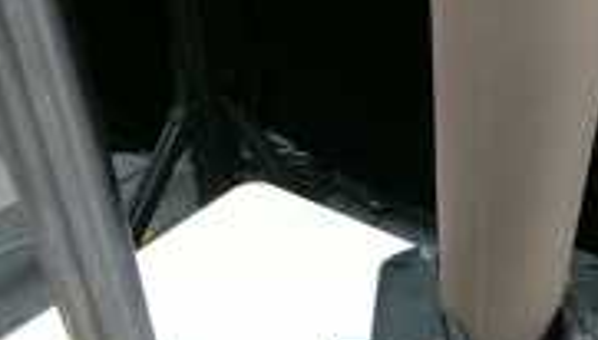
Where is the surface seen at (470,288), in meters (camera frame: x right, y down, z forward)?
(0.020, 0.014, 0.080)

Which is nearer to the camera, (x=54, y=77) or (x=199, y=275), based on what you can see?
(x=54, y=77)

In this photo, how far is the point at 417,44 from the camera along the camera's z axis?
1244 mm

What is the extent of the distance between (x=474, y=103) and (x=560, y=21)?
0.037 feet

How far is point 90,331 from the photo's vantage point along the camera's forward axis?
0.540 feet

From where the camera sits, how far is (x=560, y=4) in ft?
0.198

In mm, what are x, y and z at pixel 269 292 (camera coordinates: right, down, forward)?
(-20, 88, 520)

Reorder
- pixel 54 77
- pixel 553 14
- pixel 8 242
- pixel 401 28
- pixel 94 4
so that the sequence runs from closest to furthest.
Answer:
pixel 553 14 < pixel 54 77 < pixel 401 28 < pixel 94 4 < pixel 8 242

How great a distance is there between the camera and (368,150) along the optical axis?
143.7cm

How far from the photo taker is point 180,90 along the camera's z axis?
1486mm

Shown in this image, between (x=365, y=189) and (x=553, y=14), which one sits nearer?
(x=553, y=14)

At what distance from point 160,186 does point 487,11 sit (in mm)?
1471

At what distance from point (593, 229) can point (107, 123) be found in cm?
98.1

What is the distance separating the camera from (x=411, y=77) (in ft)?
4.224

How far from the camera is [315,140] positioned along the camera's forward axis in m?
1.518

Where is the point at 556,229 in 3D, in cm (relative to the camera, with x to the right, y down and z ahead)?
(2.8, 0.6, 7.5)

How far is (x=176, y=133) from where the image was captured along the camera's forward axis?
150.5cm

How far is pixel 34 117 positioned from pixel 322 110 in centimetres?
133.4

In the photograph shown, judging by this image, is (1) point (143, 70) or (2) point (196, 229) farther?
(1) point (143, 70)

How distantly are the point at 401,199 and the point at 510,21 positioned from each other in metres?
1.392

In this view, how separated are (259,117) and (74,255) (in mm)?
1429

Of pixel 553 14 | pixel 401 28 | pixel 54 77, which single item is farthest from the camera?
pixel 401 28

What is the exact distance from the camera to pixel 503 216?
73mm
